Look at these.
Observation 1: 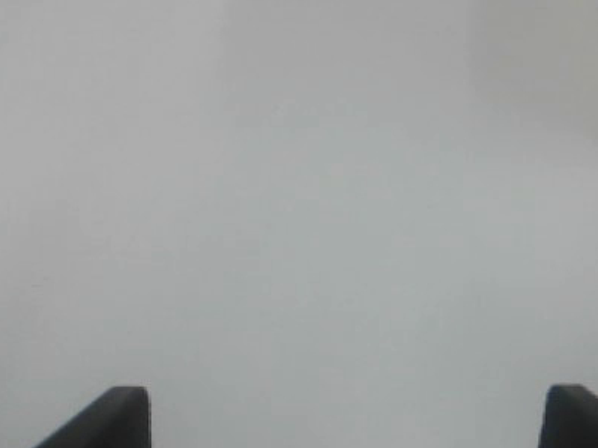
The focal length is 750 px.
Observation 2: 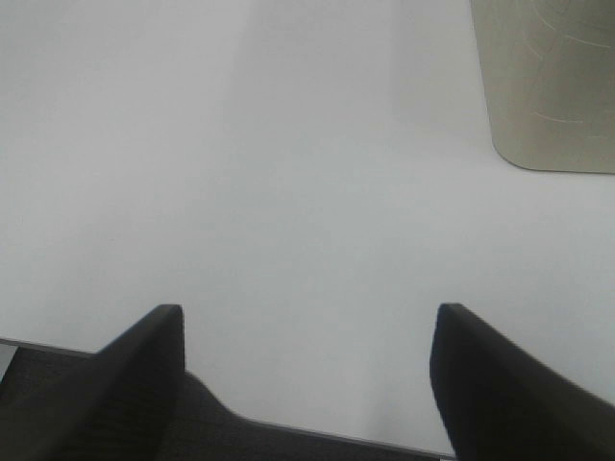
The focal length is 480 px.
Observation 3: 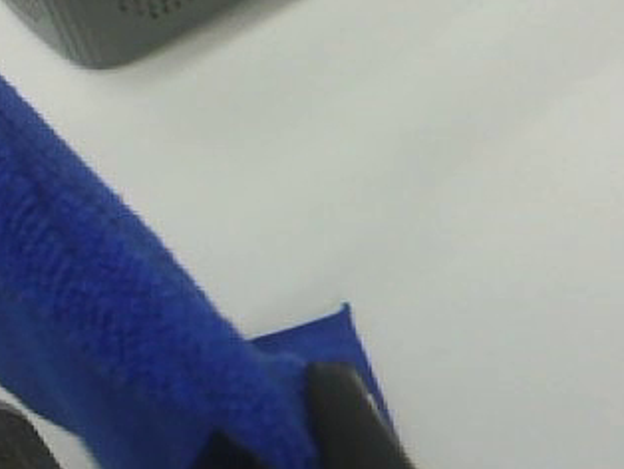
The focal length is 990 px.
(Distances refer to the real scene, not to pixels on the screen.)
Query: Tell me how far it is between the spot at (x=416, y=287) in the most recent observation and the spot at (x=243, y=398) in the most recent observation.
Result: 527mm
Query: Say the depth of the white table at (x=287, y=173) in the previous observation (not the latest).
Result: 408mm
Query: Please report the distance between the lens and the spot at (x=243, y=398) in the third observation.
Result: 104mm
